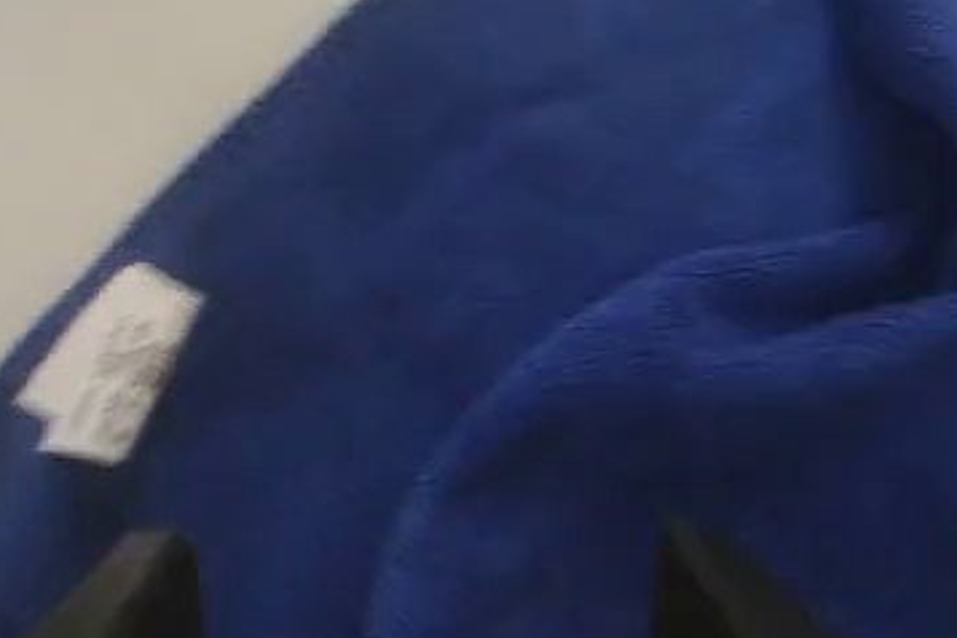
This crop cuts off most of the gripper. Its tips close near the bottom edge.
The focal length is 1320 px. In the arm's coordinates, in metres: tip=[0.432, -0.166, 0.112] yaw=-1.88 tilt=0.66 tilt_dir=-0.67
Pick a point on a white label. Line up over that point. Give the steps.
White label: pixel (111, 368)
Where the gripper would land: (265, 619)
Offset right in the image ≈ -0.025 m
Offset up in the image ≈ 0.037 m
Image right, in the arm's axes = (cos(yaw), sin(yaw)) = (cos(-1.88), sin(-1.88)) = (-0.304, -0.953)
Image up, in the arm's axes = (-sin(yaw), cos(yaw)) = (0.953, -0.304)
Move = offset right × image right + offset up × image up = -0.025 × (-0.304, -0.953) + 0.037 × (0.953, -0.304) = (0.043, 0.013) m
Goal = tip + move = (0.432, -0.166) + (0.043, 0.013) = (0.475, -0.153) m
Length of the move = √(0.043² + 0.013²) = 0.045 m
Already lined up (within 0.02 m)? 0.045 ≥ 0.02, so no
